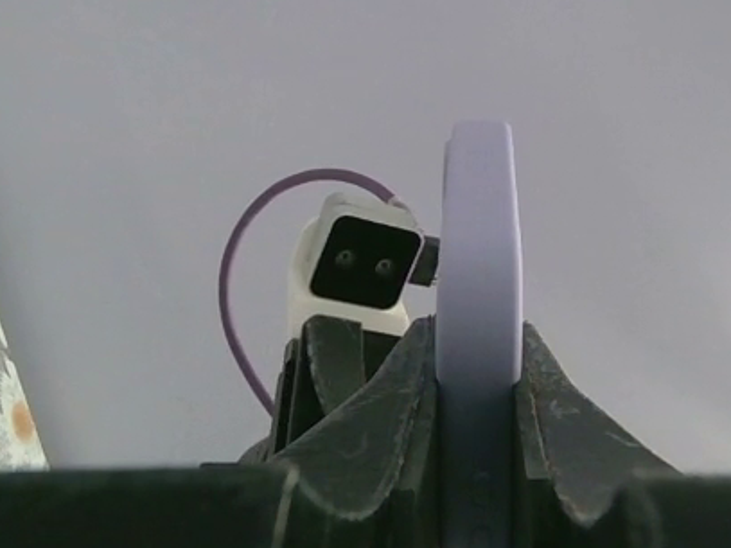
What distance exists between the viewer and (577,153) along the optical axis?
839 millimetres

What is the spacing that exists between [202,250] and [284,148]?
139mm

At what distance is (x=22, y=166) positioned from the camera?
0.834m

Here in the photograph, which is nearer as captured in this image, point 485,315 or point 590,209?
point 485,315

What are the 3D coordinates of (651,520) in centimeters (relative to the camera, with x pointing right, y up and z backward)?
(1.3, -1.1, -3.5)

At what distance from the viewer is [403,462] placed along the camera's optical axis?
0.264 feet

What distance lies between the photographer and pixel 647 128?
0.835 m

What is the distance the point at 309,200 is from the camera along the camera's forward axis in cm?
84.5

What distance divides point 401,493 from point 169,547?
0.124ft

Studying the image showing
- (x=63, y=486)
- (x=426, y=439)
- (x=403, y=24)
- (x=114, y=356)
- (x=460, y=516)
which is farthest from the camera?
(x=114, y=356)

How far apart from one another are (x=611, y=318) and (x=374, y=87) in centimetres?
37.7

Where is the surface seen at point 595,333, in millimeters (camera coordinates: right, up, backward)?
(268, -70, -876)

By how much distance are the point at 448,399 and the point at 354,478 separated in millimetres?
35

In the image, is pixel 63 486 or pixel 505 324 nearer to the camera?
pixel 63 486

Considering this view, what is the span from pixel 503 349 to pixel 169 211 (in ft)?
2.535

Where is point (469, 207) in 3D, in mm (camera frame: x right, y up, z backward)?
(16, 10, -119)

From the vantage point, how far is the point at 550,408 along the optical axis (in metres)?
0.094

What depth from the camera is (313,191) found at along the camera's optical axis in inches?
33.19

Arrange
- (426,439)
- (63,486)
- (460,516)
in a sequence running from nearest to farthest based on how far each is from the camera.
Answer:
(63,486) → (426,439) → (460,516)

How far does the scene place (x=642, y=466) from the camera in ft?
0.251

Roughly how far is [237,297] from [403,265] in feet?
1.775

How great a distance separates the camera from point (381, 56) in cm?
81.9

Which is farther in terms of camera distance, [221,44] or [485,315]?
[221,44]
